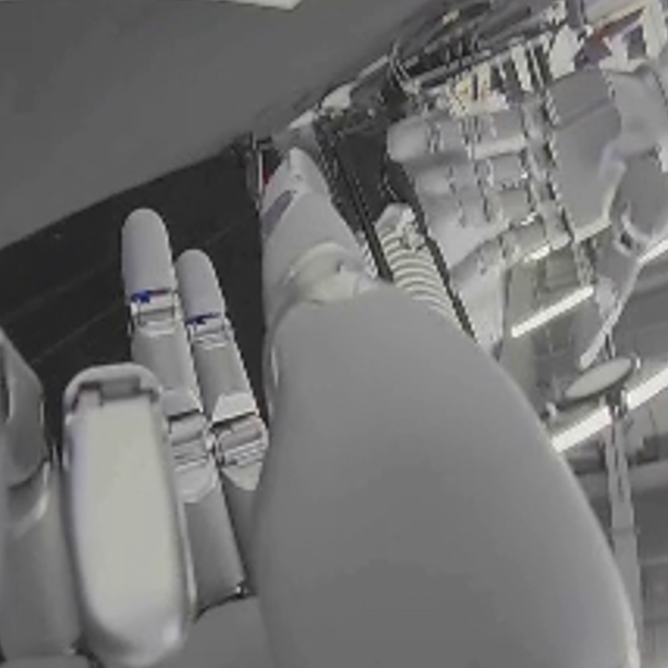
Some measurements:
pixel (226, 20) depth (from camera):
10 inches.
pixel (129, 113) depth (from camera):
12 inches.
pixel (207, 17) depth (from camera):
9 inches.
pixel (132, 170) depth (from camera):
17 inches.
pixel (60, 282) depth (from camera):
26 inches.
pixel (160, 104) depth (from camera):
13 inches.
